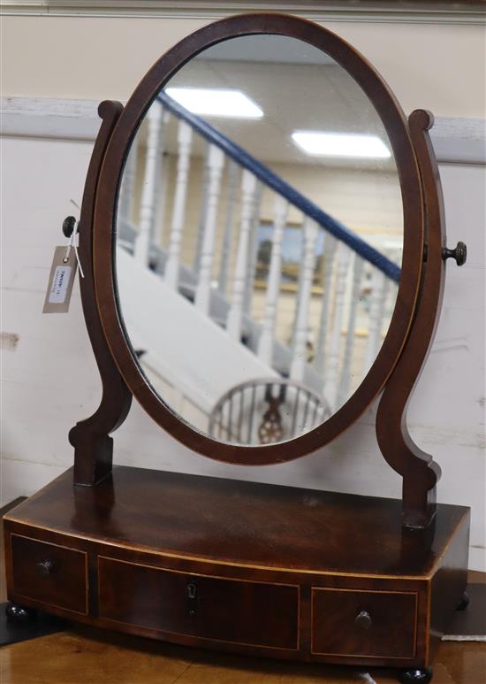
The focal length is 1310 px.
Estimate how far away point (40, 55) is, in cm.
133.2
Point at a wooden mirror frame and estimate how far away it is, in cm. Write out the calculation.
Location: (406, 311)
Edge pixels: (222, 20), (299, 456)
Apparent span = sqrt((299 - 222)^2 + (456 - 20)^2) = 443 px
Physical span: about 38.4 cm
Depth = focal length * physical span / apparent span = 1310 * 38.4 / 443 = 113.6 cm
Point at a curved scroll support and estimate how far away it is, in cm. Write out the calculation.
Location: (415, 343)
Edge pixels: (405, 524), (429, 113)
Apparent span = sqrt((429 - 405)^2 + (524 - 113)^2) = 412 px
Physical span: about 35.2 cm
Depth = focal length * physical span / apparent span = 1310 * 35.2 / 412 = 111.9 cm
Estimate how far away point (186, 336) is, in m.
1.197
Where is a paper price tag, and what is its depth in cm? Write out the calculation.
Location: (60, 281)
Edge pixels: (55, 312), (65, 248)
Apparent span = sqrt((65 - 55)^2 + (312 - 248)^2) = 65 px
Physical span: about 6.0 cm
Depth = focal length * physical span / apparent span = 1310 * 6.0 / 65 = 120.9 cm
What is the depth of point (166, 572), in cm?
107.7
